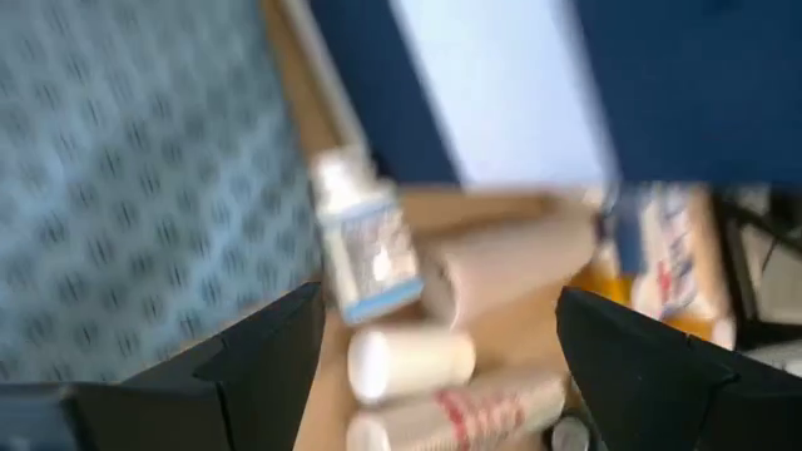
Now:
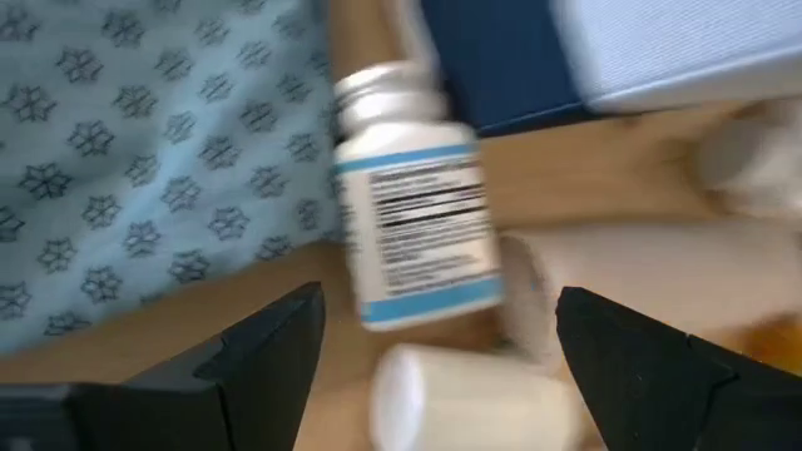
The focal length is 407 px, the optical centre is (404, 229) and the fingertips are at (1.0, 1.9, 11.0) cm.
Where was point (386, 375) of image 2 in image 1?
[358, 350]
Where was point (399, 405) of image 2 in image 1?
[371, 368]
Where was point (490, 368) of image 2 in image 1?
[424, 334]
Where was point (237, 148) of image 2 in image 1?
[262, 222]
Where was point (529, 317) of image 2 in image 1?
[440, 296]
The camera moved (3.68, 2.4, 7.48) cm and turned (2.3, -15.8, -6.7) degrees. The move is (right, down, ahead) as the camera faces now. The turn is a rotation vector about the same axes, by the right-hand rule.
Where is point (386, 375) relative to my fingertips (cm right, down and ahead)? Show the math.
Same point in image 1: (358, 350)
Lens distortion: small
Without the rotation = (358, 350) rotated by (-2.3, 15.8, 6.7) degrees = (456, 369)
Shift in x = 456 - 386 = 70 px
Pixels from centre = 456 - 404 = 52 px
Depth = (focal length * move right - pixels from centre * move ahead) / shift = (407 * 3.68 - 52 * 7.48) / 70 = (1497.76 - 388.96) / 70 = 1108.8 / 70 = 15.8 cm
Right of the camera = (x - centre x) * depth / focal length = (386 - 404) * 15.8 / 407 = -0.7 cm
Down from the camera = (y - centre y) * depth / focal length = (375 - 229) * 15.8 / 407 = 5.7 cm
Offset = (right, down, depth) - fingertips = (-0.7, 5.7, 15.8) - (1.0, 1.9, 11.0) = (-1.7, 3.8, 4.8) cm
Between the fingers? no
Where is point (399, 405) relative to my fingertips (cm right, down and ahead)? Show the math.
Same point in image 1: (371, 368)
Lens distortion: small
Without the rotation = (371, 368) rotated by (-2.3, 15.8, 6.7) degrees = (467, 390)
Shift in x = 467 - 399 = 68 px
Pixels from centre = 467 - 404 = 63 px
Depth = (focal length * move right - pixels from centre * move ahead) / shift = (407 * 3.68 - 63 * 7.48) / 68 = (1497.76 - 471.24) / 68 = 1026.52 / 68 = 15.1 cm
Right of the camera = (x - centre x) * depth / focal length = (399 - 404) * 15.1 / 407 = -0.2 cm
Down from the camera = (y - centre y) * depth / focal length = (405 - 229) * 15.1 / 407 = 6.5 cm
Offset = (right, down, depth) - fingertips = (-0.2, 6.5, 15.1) - (1.0, 1.9, 11.0) = (-1.2, 4.6, 4.1) cm
Between the fingers? no
